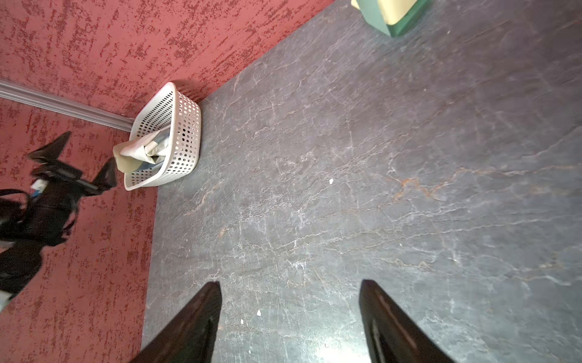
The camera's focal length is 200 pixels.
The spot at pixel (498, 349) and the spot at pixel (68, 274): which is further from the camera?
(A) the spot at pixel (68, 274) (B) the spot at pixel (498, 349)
(A)

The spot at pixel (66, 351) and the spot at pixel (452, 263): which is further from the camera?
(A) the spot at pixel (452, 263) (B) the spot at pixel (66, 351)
(B)

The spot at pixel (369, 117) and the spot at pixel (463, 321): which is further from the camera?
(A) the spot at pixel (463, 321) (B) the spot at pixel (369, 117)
(B)

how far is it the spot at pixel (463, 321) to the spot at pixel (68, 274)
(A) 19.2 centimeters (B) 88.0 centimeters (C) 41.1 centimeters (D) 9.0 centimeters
(B)

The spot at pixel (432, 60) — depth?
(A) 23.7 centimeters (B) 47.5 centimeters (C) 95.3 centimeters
(A)

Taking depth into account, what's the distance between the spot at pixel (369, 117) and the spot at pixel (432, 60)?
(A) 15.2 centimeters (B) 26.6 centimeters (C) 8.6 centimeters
(C)

